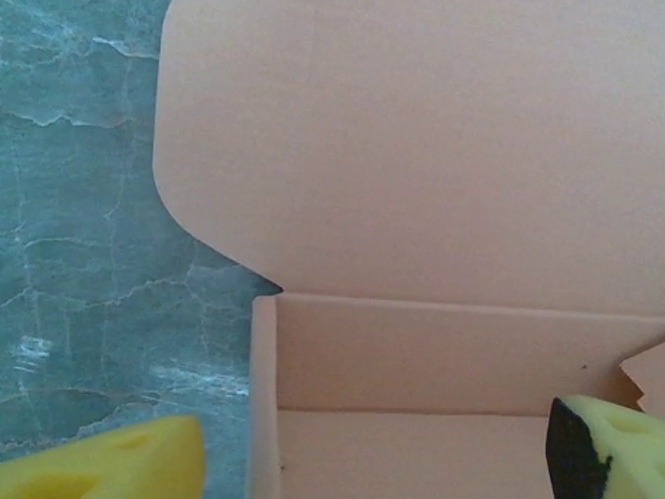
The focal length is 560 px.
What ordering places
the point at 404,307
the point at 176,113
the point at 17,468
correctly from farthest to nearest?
the point at 404,307 → the point at 176,113 → the point at 17,468

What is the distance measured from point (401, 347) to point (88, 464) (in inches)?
4.48

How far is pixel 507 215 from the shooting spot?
6.59 inches

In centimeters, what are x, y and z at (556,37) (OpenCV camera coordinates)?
(6.4, -6.1, 15.3)

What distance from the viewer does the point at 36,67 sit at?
14.1cm

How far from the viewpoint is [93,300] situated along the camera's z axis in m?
0.161

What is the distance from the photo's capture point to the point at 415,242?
16.7 cm

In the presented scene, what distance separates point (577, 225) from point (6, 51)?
0.166m

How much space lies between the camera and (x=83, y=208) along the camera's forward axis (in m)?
0.153

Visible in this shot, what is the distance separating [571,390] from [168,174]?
0.149 metres

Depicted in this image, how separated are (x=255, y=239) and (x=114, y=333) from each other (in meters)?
0.049

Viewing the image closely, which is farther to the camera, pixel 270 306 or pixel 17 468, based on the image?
pixel 270 306

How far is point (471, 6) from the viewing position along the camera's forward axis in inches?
5.82

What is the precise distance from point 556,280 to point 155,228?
12.3 cm

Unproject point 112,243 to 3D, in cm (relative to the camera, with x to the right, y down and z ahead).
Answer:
(-6.0, -0.2, 15.7)

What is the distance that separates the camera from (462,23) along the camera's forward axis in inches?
5.86

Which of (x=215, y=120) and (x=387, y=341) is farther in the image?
(x=387, y=341)

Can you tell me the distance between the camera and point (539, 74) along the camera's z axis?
155mm

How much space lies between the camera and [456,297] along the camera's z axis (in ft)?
0.571

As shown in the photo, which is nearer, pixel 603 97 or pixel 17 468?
pixel 17 468

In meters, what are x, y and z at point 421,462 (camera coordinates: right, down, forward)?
(0.026, 0.063, 0.167)

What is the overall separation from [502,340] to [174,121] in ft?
0.394

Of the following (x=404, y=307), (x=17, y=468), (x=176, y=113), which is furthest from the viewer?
(x=404, y=307)
